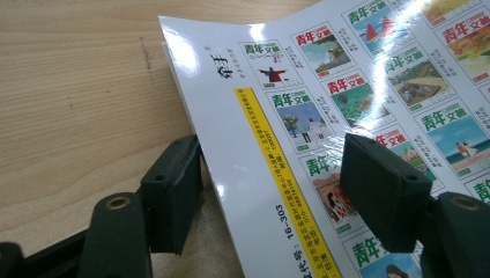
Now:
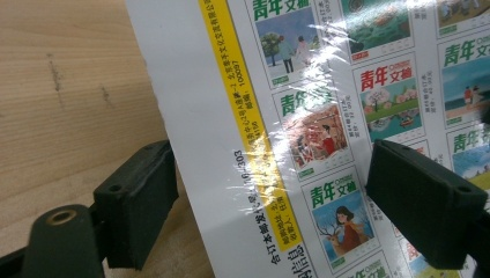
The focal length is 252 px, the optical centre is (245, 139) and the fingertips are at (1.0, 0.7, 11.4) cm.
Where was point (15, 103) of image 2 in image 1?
[117, 80]
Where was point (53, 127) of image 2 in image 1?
[147, 101]
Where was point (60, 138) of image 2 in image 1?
[153, 111]
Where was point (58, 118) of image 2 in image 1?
[150, 93]
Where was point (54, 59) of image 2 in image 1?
[145, 42]
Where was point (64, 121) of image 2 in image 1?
[155, 95]
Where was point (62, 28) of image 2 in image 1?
[151, 14]
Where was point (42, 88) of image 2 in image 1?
[137, 67]
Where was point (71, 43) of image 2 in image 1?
[158, 27]
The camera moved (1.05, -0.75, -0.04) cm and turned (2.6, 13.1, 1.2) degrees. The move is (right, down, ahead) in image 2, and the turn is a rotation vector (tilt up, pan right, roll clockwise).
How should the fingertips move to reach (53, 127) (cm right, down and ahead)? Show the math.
Match in image 1: (147, 101)
Lens distortion: small
Without the rotation = (147, 101) rotated by (-2.6, -13.1, -1.2) degrees = (73, 112)
Shift in x = 73 − 53 = 20 px
Pixels from centre = 73 − 245 = -172 px
Depth = (focal length × move right − pixels from centre × move ahead) ÷ shift = (252 × 1.05 − (-172) × (-0.04)) ÷ 20 = (264.6 − 6.88) ÷ 20 = 257.72 ÷ 20 = 12.9 cm
Right of the camera = (x − centre x) × depth ÷ focal length = (53 − 245) × 12.9 ÷ 252 = -9.8 cm
Down from the camera = (y − centre y) × depth ÷ focal length = (127 − 139) × 12.9 ÷ 252 = -0.6 cm
Offset = (right, down, depth) − fingertips = (-9.8, -0.6, 12.9) − (1.0, 0.7, 11.4) = (-10.8, -1.3, 1.5) cm
Would closing now pinch that exact spot? no
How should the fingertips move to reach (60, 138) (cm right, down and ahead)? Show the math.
Match in image 1: (153, 111)
Lens distortion: small
Without the rotation = (153, 111) rotated by (-2.6, -13.1, -1.2) degrees = (80, 123)
Shift in x = 80 − 60 = 20 px
Pixels from centre = 80 − 245 = -165 px
Depth = (focal length × move right − pixels from centre × move ahead) ÷ shift = (252 × 1.05 − (-165) × (-0.04)) ÷ 20 = (264.6 − 6.6) ÷ 20 = 258 ÷ 20 = 12.9 cm
Right of the camera = (x − centre x) × depth ÷ focal length = (60 − 245) × 12.9 ÷ 252 = -9.5 cm
Down from the camera = (y − centre y) × depth ÷ focal length = (138 − 139) × 12.9 ÷ 252 = -0.1 cm
Offset = (right, down, depth) − fingertips = (-9.5, -0.1, 12.9) − (1.0, 0.7, 11.4) = (-10.5, -0.8, 1.5) cm
Would closing now pinch that exact spot? no
